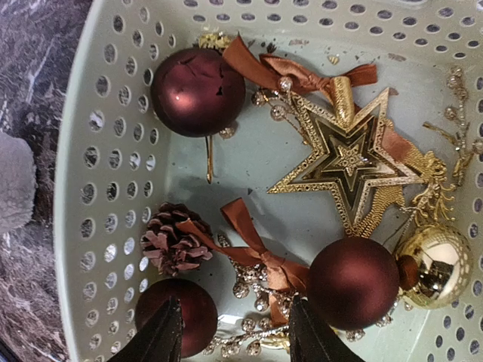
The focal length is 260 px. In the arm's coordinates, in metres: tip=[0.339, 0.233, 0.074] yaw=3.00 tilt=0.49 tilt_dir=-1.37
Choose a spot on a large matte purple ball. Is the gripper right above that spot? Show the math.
Large matte purple ball: pixel (197, 90)
Where the gripper would land: (250, 274)
Gap right in the image ≈ -0.017 m
Gap up in the image ≈ 0.092 m
Image right, in the arm's axes = (cos(yaw), sin(yaw)) = (cos(3.00), sin(3.00)) = (-0.990, 0.141)
Image up, in the arm's axes = (-sin(yaw), cos(yaw)) = (-0.141, -0.990)
Move = gap right × image right + gap up × image up = -0.017 × (-0.990, 0.141) + 0.092 × (-0.141, -0.990) = (0.004, -0.093) m
Goal = tip + move = (0.339, 0.233) + (0.004, -0.093) = (0.343, 0.140) m
Distance to move = √(0.004² + (-0.093)²) = 0.093 m
Lined up (within 0.02 m)? 0.093 ≥ 0.02, so no
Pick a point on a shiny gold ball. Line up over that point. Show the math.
Shiny gold ball: pixel (440, 250)
Where the gripper would land: (250, 274)
Gap right in the image ≈ 0.100 m
Gap up in the image ≈ 0.017 m
Image right, in the arm's axes = (cos(yaw), sin(yaw)) = (cos(3.00), sin(3.00)) = (-0.990, 0.141)
Image up, in the arm's axes = (-sin(yaw), cos(yaw)) = (-0.141, -0.990)
Move = gap right × image right + gap up × image up = 0.100 × (-0.990, 0.141) + 0.017 × (-0.141, -0.990) = (-0.101, -0.003) m
Goal = tip + move = (0.339, 0.233) + (-0.101, -0.003) = (0.238, 0.230) m
Distance to move = √((-0.101)² + (-0.003)²) = 0.101 m
Lined up to begin with (within 0.02 m)? 0.101 ≥ 0.02, so no
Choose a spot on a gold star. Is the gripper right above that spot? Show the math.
Gold star: pixel (349, 165)
Where the gripper would land: (250, 274)
Gap right in the image ≈ 0.056 m
Gap up in the image ≈ 0.062 m
Image right, in the arm's axes = (cos(yaw), sin(yaw)) = (cos(3.00), sin(3.00)) = (-0.990, 0.141)
Image up, in the arm's axes = (-sin(yaw), cos(yaw)) = (-0.141, -0.990)
Move = gap right × image right + gap up × image up = 0.056 × (-0.990, 0.141) + 0.062 × (-0.141, -0.990) = (-0.064, -0.053) m
Goal = tip + move = (0.339, 0.233) + (-0.064, -0.053) = (0.275, 0.180) m
Distance to move = √((-0.064)² + (-0.053)²) = 0.083 m
Lined up (within 0.02 m)? 0.083 ≥ 0.02, so no
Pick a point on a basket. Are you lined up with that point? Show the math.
Basket: pixel (123, 165)
Where the gripper would land: (250, 274)
Gap right in the image ≈ -0.055 m
Gap up in the image ≈ 0.061 m
Image right, in the arm's axes = (cos(yaw), sin(yaw)) = (cos(3.00), sin(3.00)) = (-0.990, 0.141)
Image up, in the arm's axes = (-sin(yaw), cos(yaw)) = (-0.141, -0.990)
Move = gap right × image right + gap up × image up = -0.055 × (-0.990, 0.141) + 0.061 × (-0.141, -0.990) = (0.046, -0.068) m
Goal = tip + move = (0.339, 0.233) + (0.046, -0.068) = (0.385, 0.165) m
Distance to move = √(0.046² + (-0.068)²) = 0.082 m
Lined up (within 0.02 m)? 0.082 ≥ 0.02, so no
